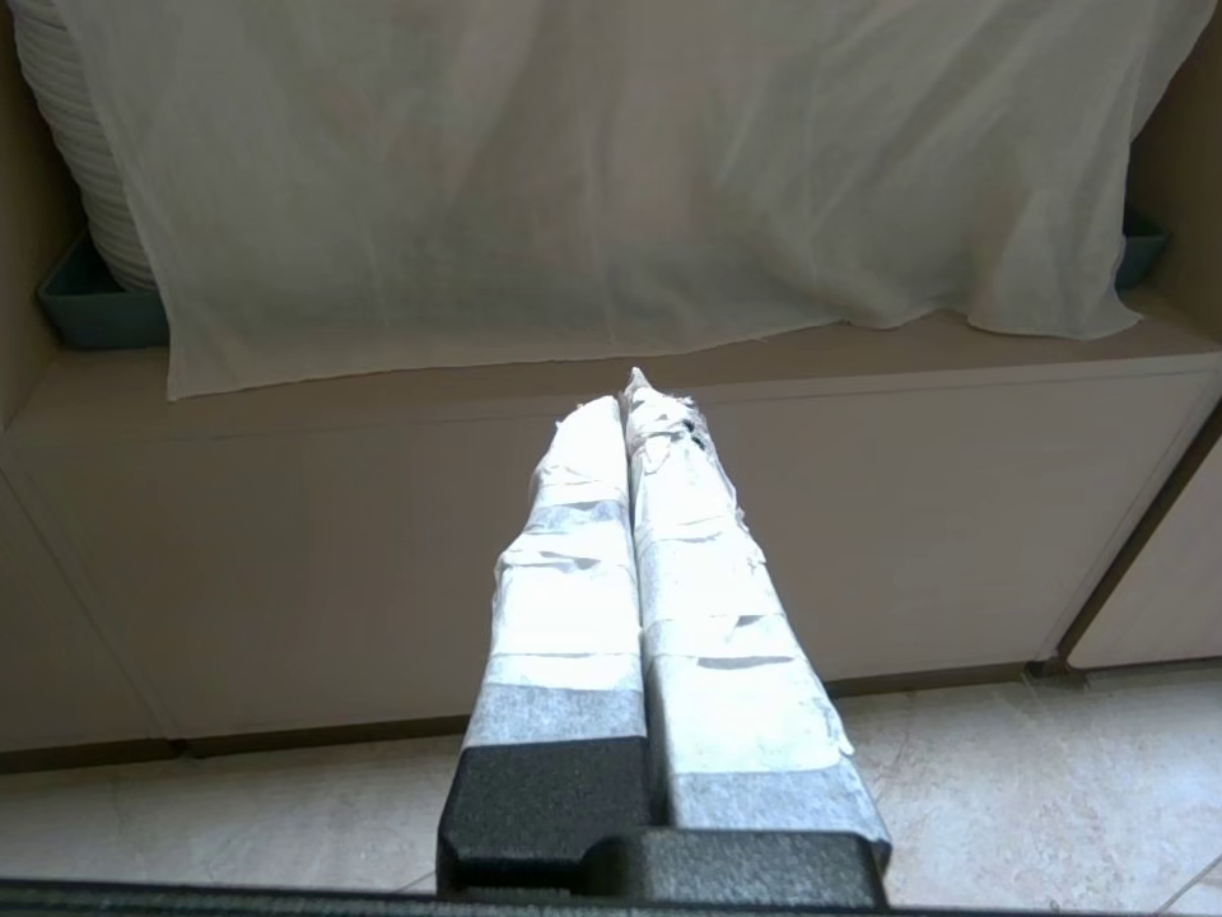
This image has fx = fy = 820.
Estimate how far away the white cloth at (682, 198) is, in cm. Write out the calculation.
Real span ≈ 64.6 cm
Edge pixels: (129, 198), (1123, 198)
Span in the image = 1123 - 129 = 994 px
Depth = focal length * real span / span in the image = 820 * 64.6 / 994 = 53.3 cm
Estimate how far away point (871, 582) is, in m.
0.685
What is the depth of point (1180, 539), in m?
0.671
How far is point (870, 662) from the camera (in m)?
0.764
